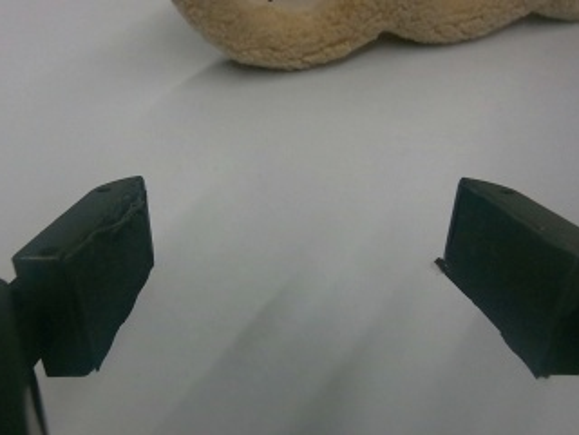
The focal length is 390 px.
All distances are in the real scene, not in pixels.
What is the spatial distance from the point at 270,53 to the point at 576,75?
6.34 inches

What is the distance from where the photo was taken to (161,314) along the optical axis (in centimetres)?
13.5

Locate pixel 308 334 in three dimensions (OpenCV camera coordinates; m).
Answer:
(0.006, 0.040, 0.133)

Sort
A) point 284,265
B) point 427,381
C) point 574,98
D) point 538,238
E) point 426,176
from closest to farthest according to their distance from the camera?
point 538,238 → point 427,381 → point 284,265 → point 426,176 → point 574,98

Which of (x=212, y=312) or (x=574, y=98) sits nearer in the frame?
(x=212, y=312)

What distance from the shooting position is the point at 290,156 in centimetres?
17.7

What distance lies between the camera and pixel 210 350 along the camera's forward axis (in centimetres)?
12.9

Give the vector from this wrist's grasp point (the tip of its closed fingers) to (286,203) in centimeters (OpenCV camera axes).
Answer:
(-0.2, -0.1, 5.5)

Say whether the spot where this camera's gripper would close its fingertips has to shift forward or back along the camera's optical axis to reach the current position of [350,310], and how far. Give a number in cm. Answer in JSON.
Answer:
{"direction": "forward", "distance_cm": 3.0}

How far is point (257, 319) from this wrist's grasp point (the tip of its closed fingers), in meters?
0.050

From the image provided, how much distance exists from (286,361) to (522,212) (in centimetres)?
8.3

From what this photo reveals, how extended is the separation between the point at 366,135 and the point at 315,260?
71mm

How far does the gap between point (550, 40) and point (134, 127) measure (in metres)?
0.234

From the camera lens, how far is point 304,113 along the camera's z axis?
0.193m

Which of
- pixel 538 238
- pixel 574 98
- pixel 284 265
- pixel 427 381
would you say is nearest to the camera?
pixel 538 238

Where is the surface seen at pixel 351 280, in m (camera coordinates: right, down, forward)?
(0.023, 0.023, 0.145)

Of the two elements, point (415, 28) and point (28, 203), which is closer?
point (28, 203)

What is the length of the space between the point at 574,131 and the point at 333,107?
113 mm

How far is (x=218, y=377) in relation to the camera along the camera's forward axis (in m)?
0.125

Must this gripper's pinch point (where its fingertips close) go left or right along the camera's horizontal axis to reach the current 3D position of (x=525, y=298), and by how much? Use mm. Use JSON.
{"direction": "right", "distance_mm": 45}

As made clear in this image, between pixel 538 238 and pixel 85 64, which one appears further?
pixel 85 64

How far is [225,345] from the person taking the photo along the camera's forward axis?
0.130 meters

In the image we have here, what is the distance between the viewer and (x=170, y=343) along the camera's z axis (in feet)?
0.427

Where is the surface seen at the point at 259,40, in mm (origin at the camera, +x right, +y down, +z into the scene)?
(-15, -87, 192)

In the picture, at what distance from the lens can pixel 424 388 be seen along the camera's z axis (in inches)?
4.91

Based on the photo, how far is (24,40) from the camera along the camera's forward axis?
0.741 ft

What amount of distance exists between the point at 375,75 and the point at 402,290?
122 millimetres
